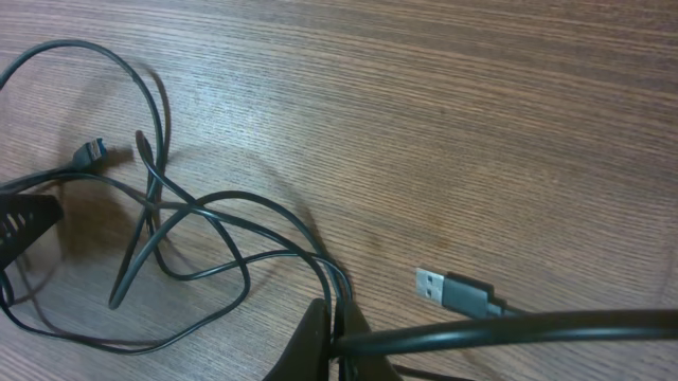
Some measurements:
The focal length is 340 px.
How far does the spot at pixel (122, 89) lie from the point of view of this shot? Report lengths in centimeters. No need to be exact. 24
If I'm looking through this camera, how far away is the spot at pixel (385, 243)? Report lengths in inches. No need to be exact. 7
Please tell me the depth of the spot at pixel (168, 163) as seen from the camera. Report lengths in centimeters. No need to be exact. 23
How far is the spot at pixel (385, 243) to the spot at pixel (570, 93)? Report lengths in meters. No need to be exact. 0.12
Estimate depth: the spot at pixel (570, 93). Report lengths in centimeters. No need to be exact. 17
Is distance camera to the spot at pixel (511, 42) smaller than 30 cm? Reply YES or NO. YES
